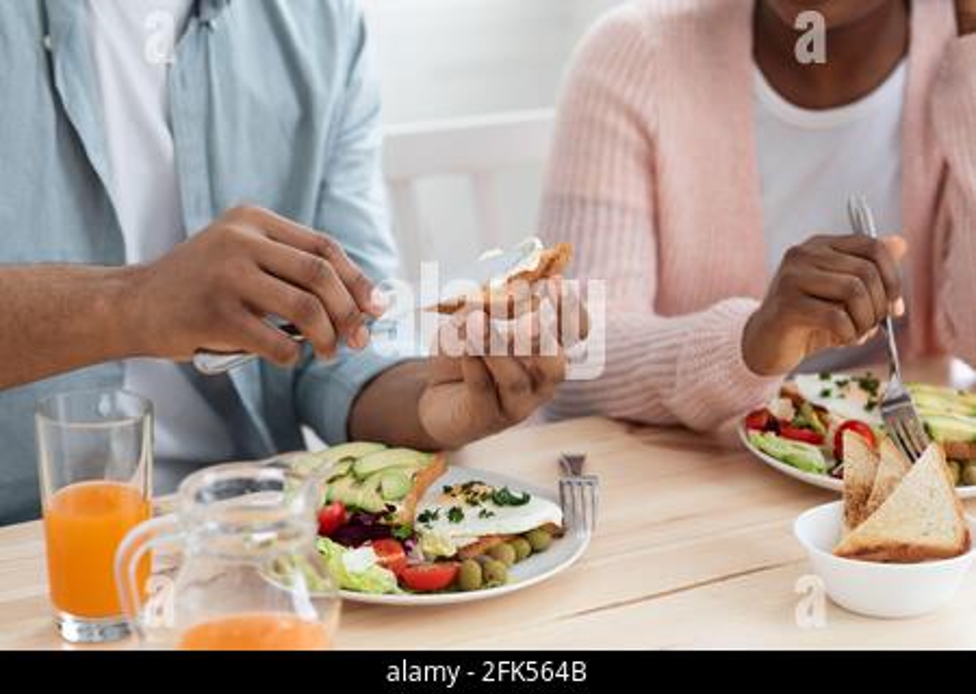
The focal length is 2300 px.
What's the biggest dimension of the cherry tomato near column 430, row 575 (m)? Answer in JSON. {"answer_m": 0.03}
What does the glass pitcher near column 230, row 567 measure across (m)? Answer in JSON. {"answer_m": 0.11}
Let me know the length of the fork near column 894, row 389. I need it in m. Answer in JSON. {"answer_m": 0.19}
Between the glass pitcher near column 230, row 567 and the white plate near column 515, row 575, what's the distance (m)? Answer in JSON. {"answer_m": 0.26}
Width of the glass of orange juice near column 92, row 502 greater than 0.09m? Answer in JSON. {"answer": false}
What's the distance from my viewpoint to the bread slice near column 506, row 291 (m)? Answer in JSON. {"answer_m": 1.51}
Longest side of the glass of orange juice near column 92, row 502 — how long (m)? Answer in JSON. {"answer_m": 0.15}
